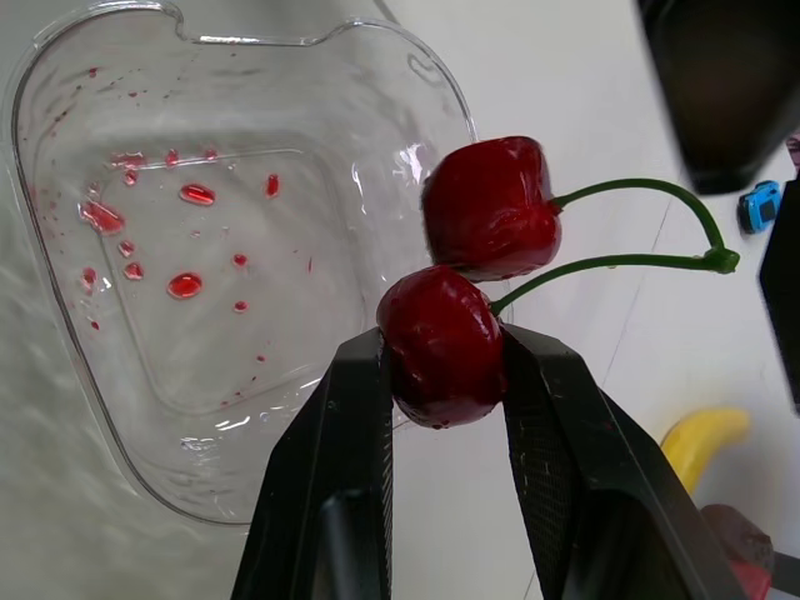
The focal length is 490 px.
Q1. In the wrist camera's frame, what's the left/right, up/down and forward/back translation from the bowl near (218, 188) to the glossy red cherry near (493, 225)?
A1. right: 9.3 cm, down: 3.1 cm and back: 10.6 cm

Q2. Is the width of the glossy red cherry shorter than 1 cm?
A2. no

